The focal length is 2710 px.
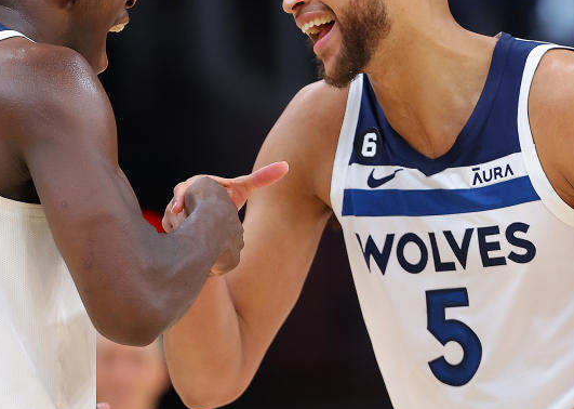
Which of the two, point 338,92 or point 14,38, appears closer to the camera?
point 14,38

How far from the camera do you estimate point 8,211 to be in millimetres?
5286

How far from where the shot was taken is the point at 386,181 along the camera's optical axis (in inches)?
274

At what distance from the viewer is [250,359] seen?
7.32m

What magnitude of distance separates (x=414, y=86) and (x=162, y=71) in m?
11.1

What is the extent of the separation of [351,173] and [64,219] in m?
2.19

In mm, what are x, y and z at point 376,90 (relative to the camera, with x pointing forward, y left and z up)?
(7152, -237, 301)

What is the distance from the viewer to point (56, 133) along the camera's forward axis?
16.7 feet

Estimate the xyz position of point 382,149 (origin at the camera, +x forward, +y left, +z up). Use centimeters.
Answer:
(706, -25, 14)

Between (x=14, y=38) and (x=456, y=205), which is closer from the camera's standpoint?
(x=14, y=38)

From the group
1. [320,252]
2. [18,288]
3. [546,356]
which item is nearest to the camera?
[18,288]

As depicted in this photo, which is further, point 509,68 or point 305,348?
point 305,348

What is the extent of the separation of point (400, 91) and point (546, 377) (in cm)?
88

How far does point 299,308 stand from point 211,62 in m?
1.71

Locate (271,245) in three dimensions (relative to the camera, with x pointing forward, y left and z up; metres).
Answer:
(7.40, 0.04, -0.11)

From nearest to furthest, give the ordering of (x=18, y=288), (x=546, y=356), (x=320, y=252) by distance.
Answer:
(x=18, y=288)
(x=546, y=356)
(x=320, y=252)

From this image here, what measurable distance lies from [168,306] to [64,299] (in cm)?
51

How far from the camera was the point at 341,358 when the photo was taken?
17.7 m

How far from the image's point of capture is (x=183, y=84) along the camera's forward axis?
58.6 ft

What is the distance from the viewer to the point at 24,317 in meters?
5.38

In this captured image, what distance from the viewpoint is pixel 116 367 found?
10813mm

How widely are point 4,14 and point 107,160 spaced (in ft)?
2.37

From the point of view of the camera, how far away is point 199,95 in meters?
17.8
